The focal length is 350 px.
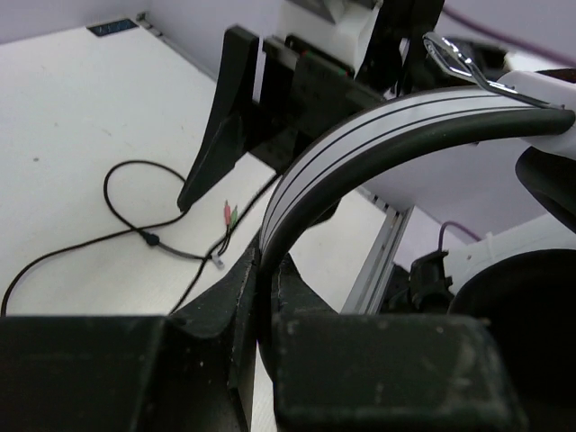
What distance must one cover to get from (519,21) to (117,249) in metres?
0.646

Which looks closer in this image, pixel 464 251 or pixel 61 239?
pixel 61 239

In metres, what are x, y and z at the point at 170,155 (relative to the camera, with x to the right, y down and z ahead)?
(-0.185, -0.107, 0.589)

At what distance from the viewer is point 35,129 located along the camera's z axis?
1.674 feet

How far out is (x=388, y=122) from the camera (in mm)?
101

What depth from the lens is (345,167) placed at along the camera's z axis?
0.324 feet

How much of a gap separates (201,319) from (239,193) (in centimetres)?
53.5

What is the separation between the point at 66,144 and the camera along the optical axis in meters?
0.518

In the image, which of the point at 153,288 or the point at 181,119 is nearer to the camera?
the point at 153,288

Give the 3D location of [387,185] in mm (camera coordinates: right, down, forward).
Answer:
(237, -75, 789)

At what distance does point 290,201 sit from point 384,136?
35 mm

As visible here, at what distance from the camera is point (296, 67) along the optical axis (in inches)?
8.49

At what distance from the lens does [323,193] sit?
10.2 cm

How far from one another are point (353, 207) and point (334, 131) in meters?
0.609

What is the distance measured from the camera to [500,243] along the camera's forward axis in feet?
1.366

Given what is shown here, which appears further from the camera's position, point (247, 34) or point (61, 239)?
point (61, 239)

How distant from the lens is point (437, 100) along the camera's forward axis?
0.101m
